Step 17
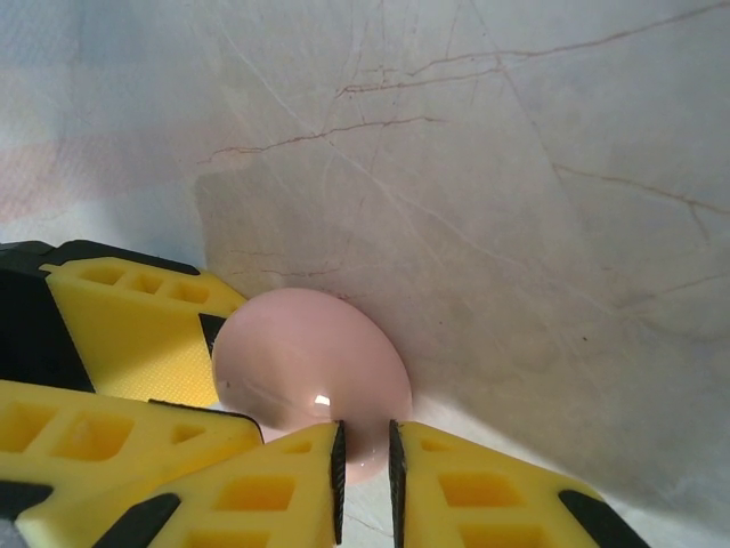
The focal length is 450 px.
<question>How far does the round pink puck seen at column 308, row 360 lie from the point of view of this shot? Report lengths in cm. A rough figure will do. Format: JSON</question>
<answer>{"value_cm": 9}</answer>
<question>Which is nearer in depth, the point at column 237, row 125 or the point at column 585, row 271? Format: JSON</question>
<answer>{"value": "point at column 585, row 271"}</answer>
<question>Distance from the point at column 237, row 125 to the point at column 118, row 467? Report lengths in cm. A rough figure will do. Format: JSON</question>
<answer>{"value_cm": 7}</answer>
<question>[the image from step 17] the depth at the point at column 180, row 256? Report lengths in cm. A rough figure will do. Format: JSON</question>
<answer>{"value_cm": 15}</answer>
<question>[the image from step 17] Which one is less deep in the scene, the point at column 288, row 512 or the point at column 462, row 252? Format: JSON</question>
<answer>{"value": "point at column 288, row 512"}</answer>
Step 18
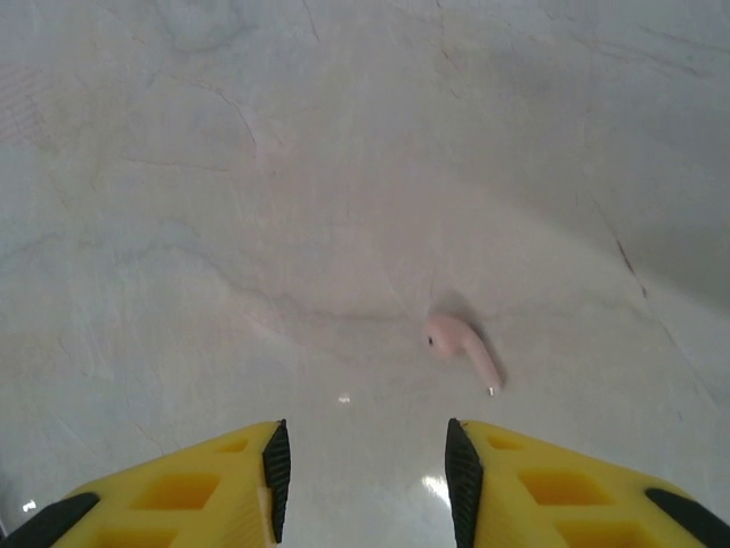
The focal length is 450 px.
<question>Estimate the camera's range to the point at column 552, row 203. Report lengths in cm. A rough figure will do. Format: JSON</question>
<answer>{"value_cm": 14}</answer>
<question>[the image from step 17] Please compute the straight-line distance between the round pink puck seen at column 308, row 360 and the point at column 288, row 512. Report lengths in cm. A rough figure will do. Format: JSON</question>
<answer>{"value_cm": 4}</answer>
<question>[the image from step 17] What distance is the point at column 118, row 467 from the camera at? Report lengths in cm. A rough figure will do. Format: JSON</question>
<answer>{"value_cm": 7}</answer>
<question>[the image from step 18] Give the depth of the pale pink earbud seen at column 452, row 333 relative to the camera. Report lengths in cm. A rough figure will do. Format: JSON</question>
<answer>{"value_cm": 16}</answer>
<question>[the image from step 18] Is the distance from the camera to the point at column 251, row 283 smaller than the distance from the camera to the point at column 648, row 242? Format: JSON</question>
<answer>{"value": false}</answer>
